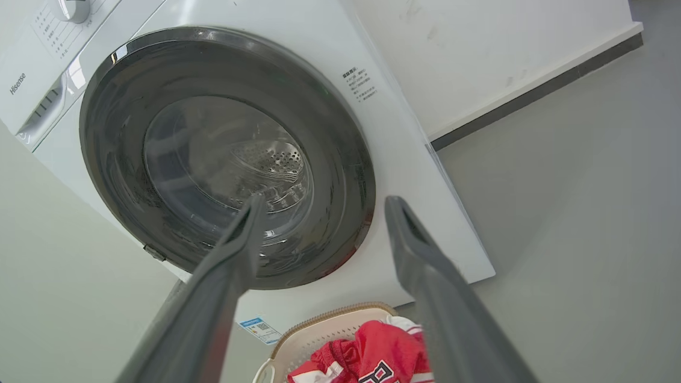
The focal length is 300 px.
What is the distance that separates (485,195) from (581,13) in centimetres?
59.5

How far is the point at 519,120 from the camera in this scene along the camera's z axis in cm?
96.2

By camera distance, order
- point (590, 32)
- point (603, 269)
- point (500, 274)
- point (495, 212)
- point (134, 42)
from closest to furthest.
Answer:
point (134, 42) < point (603, 269) < point (500, 274) < point (495, 212) < point (590, 32)

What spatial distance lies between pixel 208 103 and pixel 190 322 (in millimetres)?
441

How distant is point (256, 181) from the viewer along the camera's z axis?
0.560 m

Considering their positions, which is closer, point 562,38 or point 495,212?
point 495,212

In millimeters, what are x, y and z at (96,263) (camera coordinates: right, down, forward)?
(-984, 290, 1109)

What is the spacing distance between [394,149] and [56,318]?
126.9 cm

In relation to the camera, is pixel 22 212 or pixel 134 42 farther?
pixel 22 212

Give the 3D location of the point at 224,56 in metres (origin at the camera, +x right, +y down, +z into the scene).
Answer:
(-0.143, -0.165, 0.349)

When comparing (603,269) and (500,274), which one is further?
(500,274)

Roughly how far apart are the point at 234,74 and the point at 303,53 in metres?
0.093

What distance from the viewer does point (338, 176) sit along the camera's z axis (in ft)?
1.438

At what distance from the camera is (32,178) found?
1003mm

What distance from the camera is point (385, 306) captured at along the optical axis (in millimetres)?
534

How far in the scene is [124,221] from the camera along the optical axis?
1.708 feet

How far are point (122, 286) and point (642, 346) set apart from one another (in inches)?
60.70

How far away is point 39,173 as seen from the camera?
103.1cm

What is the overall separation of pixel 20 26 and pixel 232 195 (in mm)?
413

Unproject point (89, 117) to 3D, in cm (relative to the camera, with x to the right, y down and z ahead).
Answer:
(-37.4, -11.0, 40.6)

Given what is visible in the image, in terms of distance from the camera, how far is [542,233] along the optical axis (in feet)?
2.121

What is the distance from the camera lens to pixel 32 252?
0.938 metres

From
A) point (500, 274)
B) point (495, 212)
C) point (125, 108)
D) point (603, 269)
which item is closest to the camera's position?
point (125, 108)
